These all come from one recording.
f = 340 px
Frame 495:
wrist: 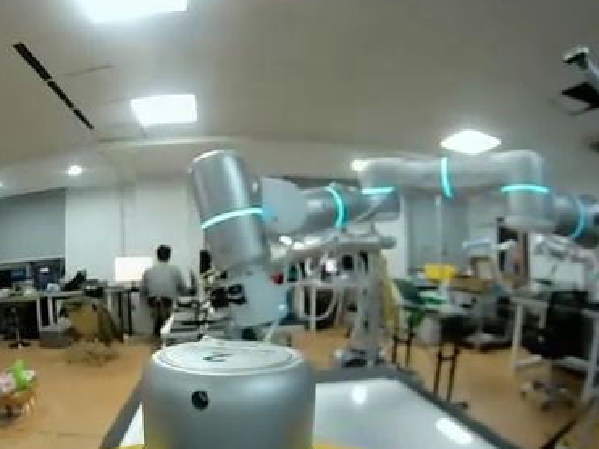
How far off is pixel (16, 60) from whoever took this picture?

About 5.4 ft

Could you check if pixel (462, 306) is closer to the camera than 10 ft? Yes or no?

Yes

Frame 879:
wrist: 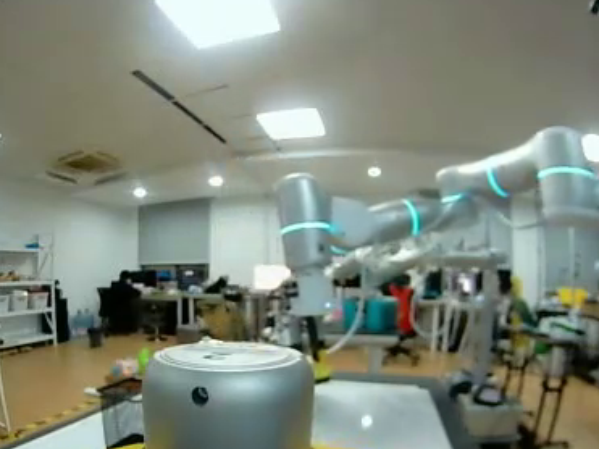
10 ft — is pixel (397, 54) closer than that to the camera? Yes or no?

Yes

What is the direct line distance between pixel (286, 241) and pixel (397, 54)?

About 7.4 ft

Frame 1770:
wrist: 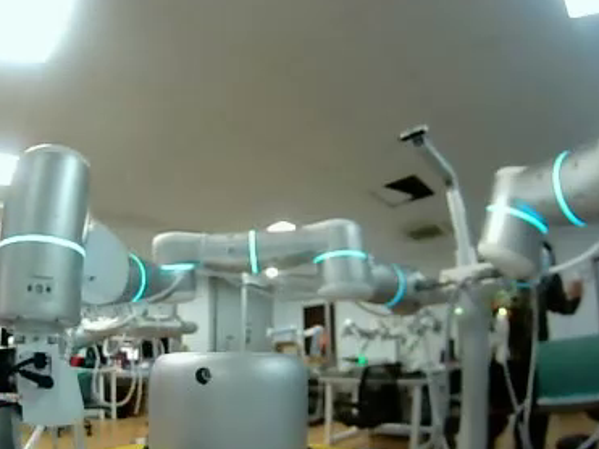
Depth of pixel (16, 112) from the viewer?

About 5.8 ft

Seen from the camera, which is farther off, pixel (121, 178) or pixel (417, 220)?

Pixel (417, 220)

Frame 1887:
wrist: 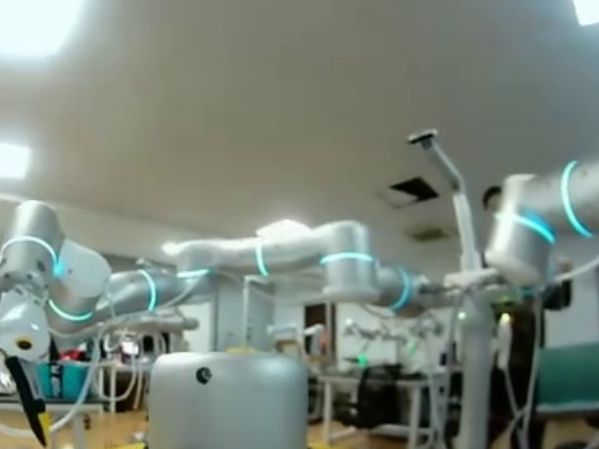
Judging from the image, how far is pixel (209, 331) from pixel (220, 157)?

About 9.6 ft

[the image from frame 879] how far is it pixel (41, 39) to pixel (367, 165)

About 12.9 ft

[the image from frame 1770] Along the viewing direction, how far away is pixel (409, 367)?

About 9.7 ft

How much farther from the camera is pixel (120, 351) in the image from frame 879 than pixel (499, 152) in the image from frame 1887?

3.9 ft

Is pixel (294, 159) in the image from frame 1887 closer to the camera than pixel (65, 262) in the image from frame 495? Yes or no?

Yes

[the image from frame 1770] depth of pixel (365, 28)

About 5.6 ft

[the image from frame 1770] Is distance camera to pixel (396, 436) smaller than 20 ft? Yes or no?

Yes

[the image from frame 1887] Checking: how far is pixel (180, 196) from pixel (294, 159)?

About 4.5 ft

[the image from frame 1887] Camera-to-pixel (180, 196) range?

About 11.6 ft

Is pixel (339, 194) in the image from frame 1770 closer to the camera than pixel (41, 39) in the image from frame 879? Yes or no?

No

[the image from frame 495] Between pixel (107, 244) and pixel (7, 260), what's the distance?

About 6.3 ft

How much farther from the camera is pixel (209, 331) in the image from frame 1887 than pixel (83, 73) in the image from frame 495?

8.5 ft

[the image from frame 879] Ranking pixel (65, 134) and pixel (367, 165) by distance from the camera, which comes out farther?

Pixel (367, 165)

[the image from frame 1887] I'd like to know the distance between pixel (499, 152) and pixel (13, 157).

About 14.1 ft

